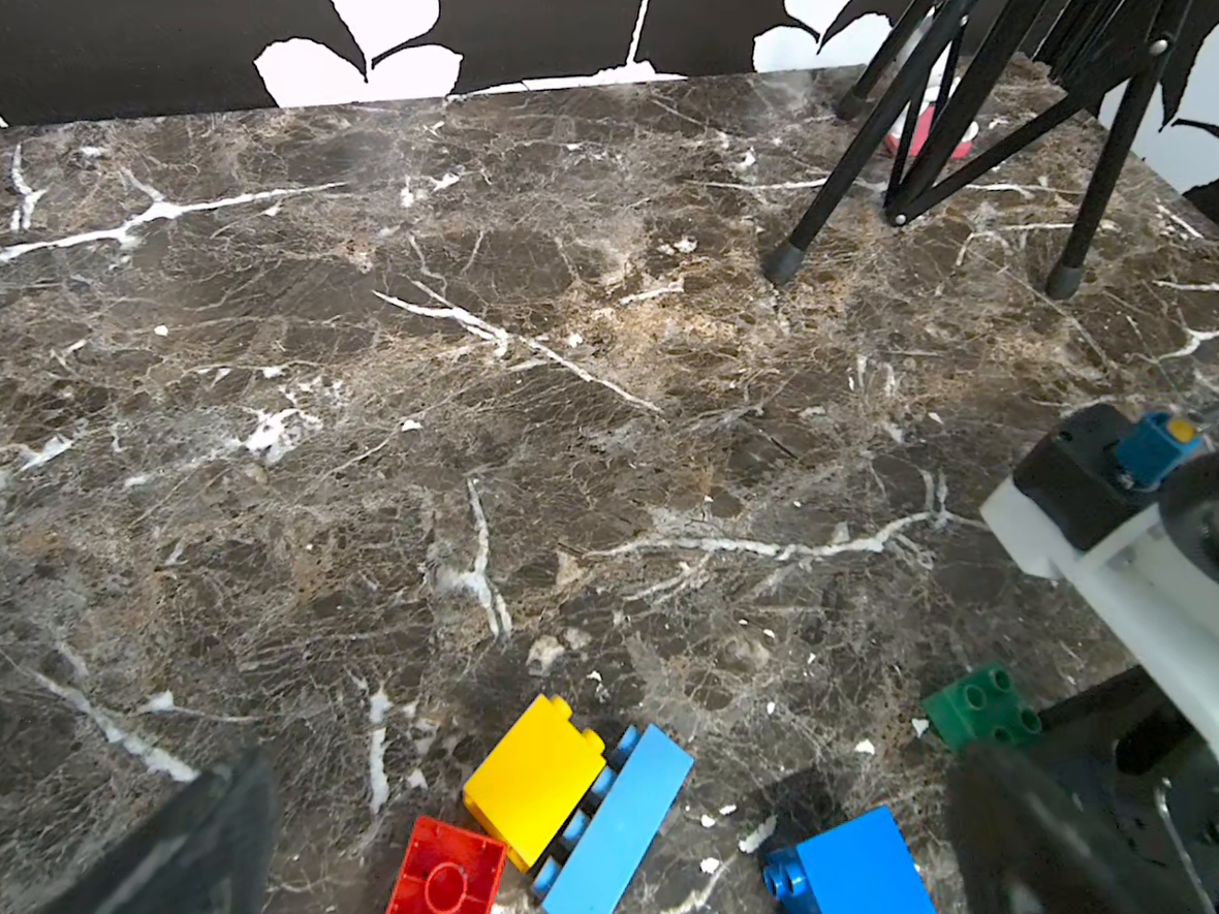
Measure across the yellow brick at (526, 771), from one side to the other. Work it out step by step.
Actual span ≈ 3.2 cm
Edges: (496, 747), (572, 809)
Span in the image = √((572 - 496)² + (809 - 747)²) = 98 px
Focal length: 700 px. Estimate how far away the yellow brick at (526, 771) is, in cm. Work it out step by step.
Distance from the camera = focal length · actual span / span in the image = 700 · 3.2 / 98 = 22.9 cm
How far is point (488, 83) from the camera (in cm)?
54.3
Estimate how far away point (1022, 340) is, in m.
0.447
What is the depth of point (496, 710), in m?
0.275
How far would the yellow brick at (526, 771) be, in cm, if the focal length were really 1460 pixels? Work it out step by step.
Distance from the camera = focal length · actual span / span in the image = 1460 · 3.2 / 98 = 47.7 cm
